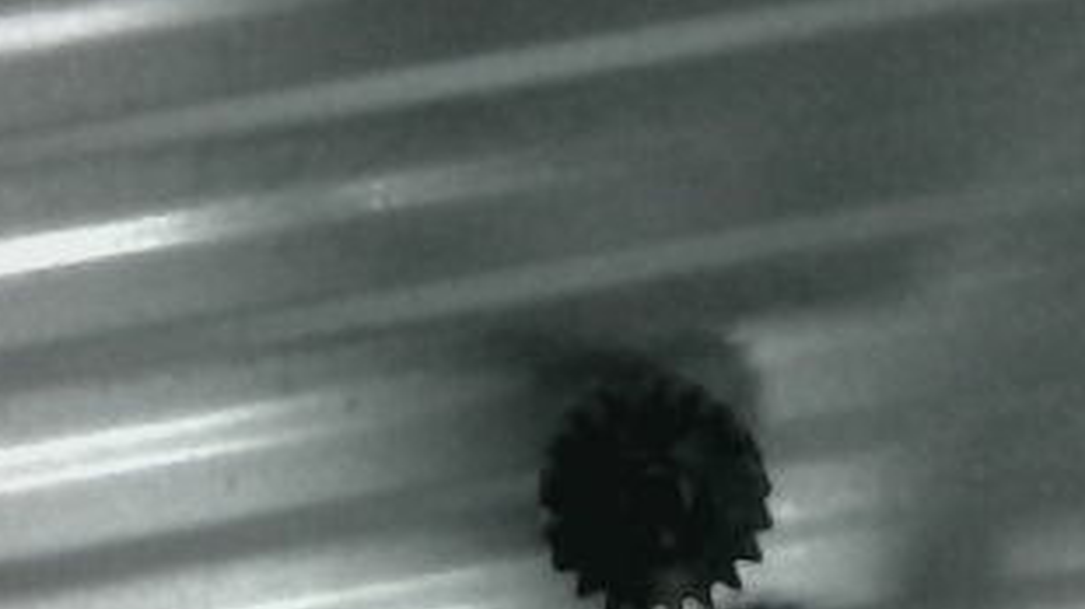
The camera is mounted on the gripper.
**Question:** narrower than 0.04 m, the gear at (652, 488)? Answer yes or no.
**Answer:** Yes.

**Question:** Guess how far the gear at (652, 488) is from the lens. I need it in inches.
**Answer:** Around 5.8 in.

